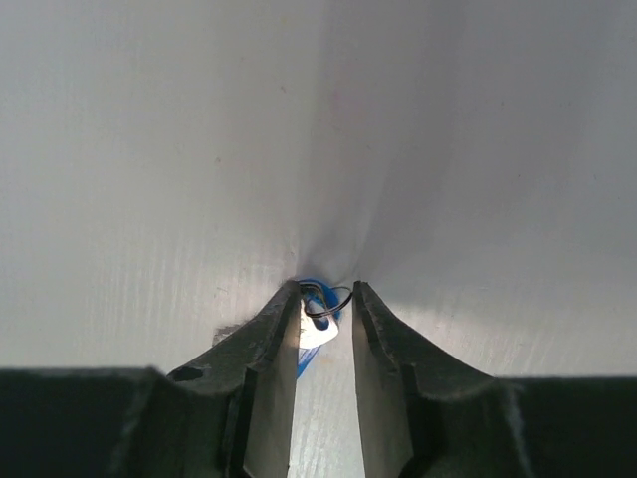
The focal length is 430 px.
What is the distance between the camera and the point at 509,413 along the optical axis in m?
0.034

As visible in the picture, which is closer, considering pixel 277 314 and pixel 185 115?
pixel 277 314

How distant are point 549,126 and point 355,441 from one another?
14.0 centimetres

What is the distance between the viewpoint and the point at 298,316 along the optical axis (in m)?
0.149

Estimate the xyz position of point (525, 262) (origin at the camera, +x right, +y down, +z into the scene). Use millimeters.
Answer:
(71, 8, 144)

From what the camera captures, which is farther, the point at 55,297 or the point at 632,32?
the point at 55,297

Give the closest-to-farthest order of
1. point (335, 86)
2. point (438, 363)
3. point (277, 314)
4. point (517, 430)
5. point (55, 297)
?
point (517, 430)
point (438, 363)
point (277, 314)
point (335, 86)
point (55, 297)

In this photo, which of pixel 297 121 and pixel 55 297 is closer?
pixel 297 121

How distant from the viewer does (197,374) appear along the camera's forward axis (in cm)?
7.2

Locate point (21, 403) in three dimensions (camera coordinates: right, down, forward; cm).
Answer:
(-2.2, 1.2, 3.3)

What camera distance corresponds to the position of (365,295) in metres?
0.126

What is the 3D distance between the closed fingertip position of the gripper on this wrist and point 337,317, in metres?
0.017

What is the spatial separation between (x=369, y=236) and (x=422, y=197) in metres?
0.023

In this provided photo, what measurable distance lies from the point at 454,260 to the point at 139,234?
11.7 cm

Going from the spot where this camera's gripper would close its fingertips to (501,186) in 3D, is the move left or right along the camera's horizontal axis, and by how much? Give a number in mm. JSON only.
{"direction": "right", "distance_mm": 57}

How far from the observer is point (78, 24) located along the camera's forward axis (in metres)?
0.146

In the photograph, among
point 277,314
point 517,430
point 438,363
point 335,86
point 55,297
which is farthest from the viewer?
point 55,297

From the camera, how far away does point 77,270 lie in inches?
6.90

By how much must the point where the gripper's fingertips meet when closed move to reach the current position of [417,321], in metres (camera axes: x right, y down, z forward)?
(0.034, 0.013, 0.007)

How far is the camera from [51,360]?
0.192 metres

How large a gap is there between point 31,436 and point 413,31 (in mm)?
134

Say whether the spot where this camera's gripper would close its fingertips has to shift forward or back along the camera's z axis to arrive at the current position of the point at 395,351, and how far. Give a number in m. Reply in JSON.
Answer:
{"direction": "back", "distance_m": 0.064}

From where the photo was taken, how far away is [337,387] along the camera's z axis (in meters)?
0.171

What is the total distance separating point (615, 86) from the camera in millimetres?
124

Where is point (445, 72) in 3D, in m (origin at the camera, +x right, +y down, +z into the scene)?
(0.039, -0.051, 0.131)

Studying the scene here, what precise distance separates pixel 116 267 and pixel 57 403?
0.152m

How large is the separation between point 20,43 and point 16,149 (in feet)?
0.125
